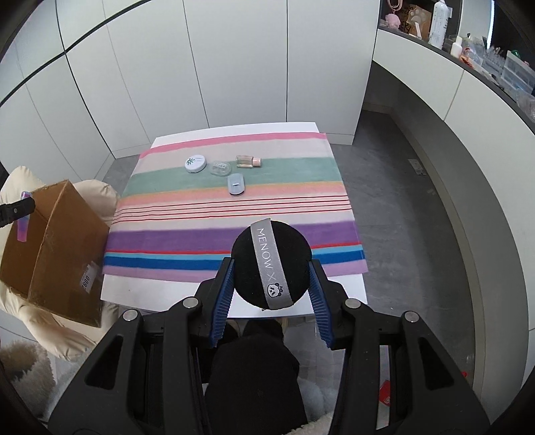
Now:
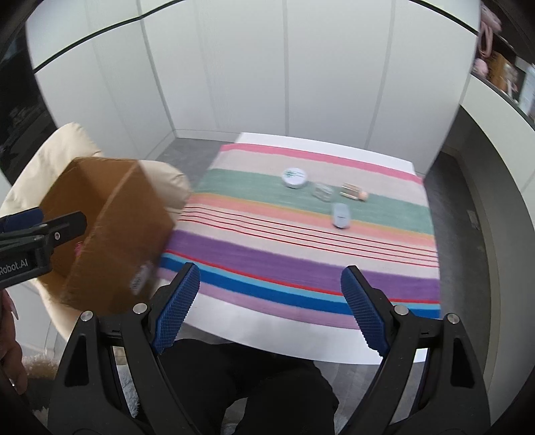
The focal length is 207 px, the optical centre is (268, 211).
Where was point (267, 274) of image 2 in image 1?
[177, 248]
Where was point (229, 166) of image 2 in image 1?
[144, 169]
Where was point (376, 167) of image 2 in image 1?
[274, 135]
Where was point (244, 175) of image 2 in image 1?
[156, 173]
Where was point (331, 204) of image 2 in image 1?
[227, 177]
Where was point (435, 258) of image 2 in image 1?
[347, 201]
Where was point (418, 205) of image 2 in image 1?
[322, 157]
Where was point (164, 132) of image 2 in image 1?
[103, 157]
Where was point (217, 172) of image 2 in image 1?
[135, 177]
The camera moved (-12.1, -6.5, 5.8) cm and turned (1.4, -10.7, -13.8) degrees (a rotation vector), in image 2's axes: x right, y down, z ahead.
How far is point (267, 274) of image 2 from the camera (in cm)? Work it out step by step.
In image 1: (177, 248)
Lens distortion: too large to triangulate
Depth by eye ≈ 35.3 cm
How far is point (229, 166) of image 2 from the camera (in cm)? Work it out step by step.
In image 1: (144, 169)
Lens distortion: too large to triangulate
Depth by eye ≈ 52.5 cm
